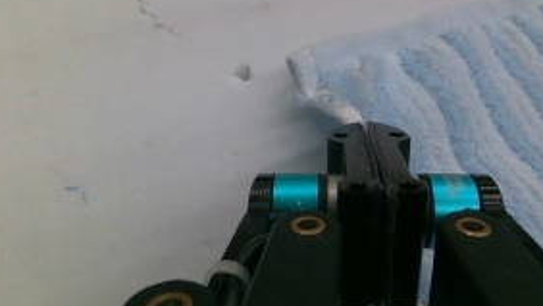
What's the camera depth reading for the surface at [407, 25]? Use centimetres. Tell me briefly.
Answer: Depth: 15.0 centimeters.
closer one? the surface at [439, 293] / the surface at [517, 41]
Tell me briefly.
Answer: The surface at [439, 293] is the nearer one.
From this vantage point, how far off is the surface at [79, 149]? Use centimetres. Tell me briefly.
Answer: It's 12.3 centimeters away.
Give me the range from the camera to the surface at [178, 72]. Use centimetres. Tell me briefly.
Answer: Estimated at 13.8 centimeters.
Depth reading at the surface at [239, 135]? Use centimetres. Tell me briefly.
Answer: 12.7 centimeters or so.
